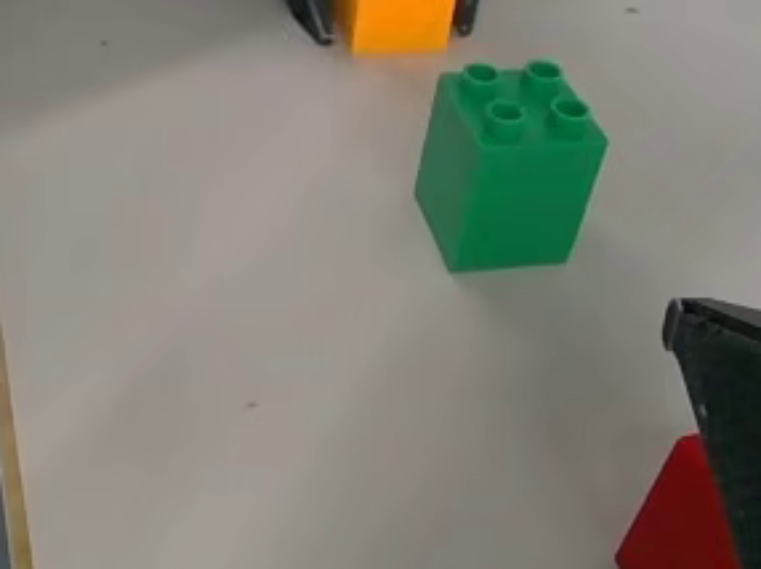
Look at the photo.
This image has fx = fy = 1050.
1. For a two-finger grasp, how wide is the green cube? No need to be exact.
0.05 metres
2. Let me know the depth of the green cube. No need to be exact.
0.24 metres
